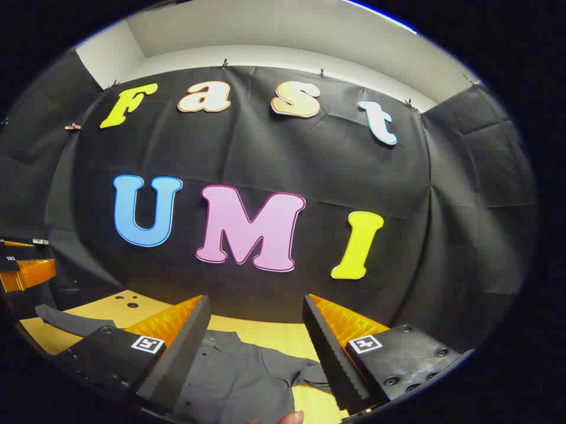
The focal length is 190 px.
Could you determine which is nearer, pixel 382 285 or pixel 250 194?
pixel 250 194

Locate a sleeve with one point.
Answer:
(69, 321)

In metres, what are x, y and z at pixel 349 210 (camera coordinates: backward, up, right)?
(-0.683, 0.007, 0.251)

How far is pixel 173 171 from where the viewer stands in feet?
1.999

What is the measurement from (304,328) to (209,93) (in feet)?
4.132

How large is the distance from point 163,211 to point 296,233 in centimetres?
49.9

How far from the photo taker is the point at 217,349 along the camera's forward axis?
0.438 meters

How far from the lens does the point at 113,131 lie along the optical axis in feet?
1.716

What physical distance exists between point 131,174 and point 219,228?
1.474 feet

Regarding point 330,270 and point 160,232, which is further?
point 330,270

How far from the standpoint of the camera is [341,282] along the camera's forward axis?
704mm

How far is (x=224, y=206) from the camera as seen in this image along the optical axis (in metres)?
0.625

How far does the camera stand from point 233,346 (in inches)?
18.55

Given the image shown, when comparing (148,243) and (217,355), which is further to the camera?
(148,243)

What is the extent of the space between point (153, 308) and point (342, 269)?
83.8cm

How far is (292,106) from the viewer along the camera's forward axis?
0.687 m

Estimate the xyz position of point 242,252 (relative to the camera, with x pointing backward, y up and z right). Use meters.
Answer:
(-0.642, -0.162, -0.140)

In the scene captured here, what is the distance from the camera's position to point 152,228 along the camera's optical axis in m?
0.592
